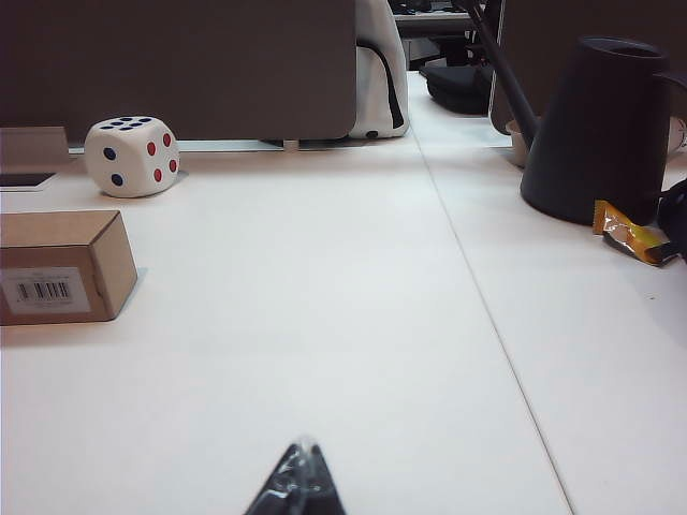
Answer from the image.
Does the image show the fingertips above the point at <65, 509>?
Yes.

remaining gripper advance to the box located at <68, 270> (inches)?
9.2 inches in the pointing direction.

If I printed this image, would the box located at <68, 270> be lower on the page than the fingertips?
No.

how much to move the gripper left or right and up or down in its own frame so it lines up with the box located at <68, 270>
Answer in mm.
Move 202 millimetres left and 116 millimetres down.

